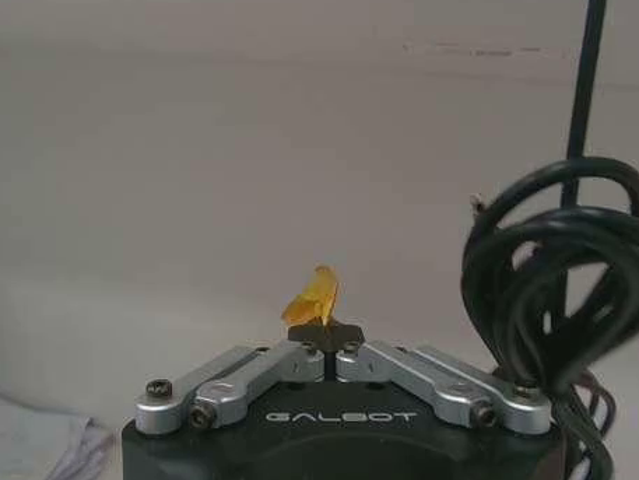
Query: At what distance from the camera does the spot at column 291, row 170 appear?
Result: 45.0 cm
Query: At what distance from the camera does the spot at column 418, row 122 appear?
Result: 42.2 cm
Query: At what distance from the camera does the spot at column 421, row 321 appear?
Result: 43.7 cm
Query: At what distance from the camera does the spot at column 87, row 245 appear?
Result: 50.0 cm
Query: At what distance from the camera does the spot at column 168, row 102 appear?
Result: 45.9 cm
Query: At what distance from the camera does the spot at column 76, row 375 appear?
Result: 52.7 cm
